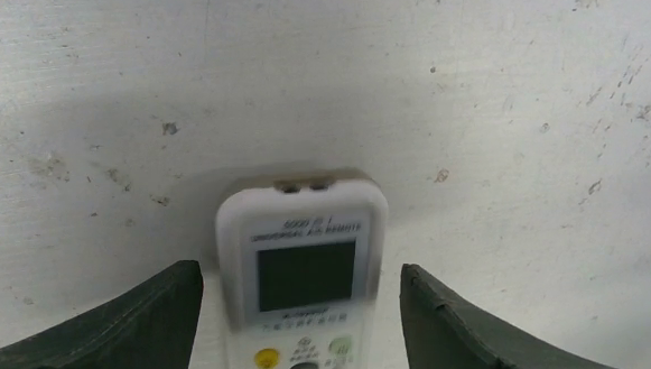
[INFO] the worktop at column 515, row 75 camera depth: 0.166m
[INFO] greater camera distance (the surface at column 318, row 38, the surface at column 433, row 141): the surface at column 433, row 141
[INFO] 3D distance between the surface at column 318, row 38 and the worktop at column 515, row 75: 0.072m
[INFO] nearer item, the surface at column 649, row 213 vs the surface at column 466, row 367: the surface at column 466, row 367
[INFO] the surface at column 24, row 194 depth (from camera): 0.129m
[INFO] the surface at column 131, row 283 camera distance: 0.152m
